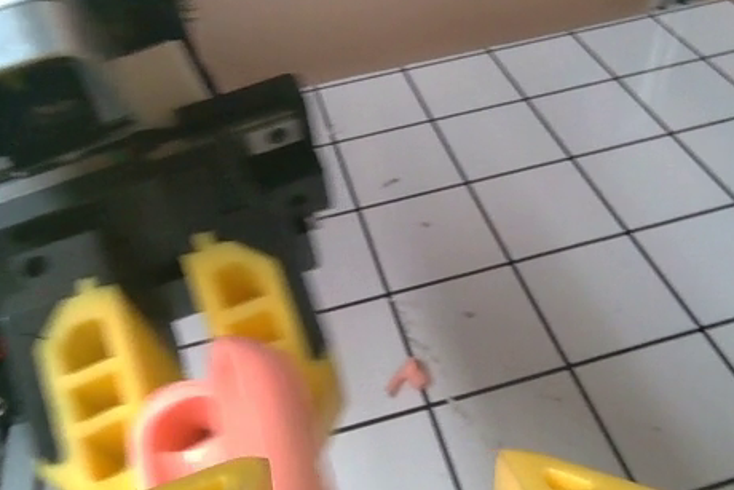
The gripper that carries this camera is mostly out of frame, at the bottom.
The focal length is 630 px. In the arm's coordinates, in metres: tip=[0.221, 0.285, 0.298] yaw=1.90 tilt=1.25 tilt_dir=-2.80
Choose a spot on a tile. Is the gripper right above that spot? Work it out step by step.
Tile: pixel (688, 430)
Going straight down, the gripper lands: below the picture
Gap right in the picture: about 0.182 m
Gap up in the picture: about 0.155 m
Picture right, in the arm's axes = (cos(yaw), sin(yaw)) = (cos(1.90), sin(1.90)) = (-0.323, 0.946)
Picture up, in the arm's axes = (-sin(yaw), cos(yaw)) = (-0.946, -0.323)
Move = gap right * picture right + gap up * picture up = 0.182 * (-0.323, 0.946) + 0.155 * (-0.946, -0.323) = (-0.205, 0.122) m
New position = tip + move = (0.221, 0.285) + (-0.205, 0.122) = (0.016, 0.407) m
Length of the move = sqrt((-0.205)^2 + 0.122^2) = 0.239 m
Lined up (within 0.02 m)? 0.239 >= 0.02, so no
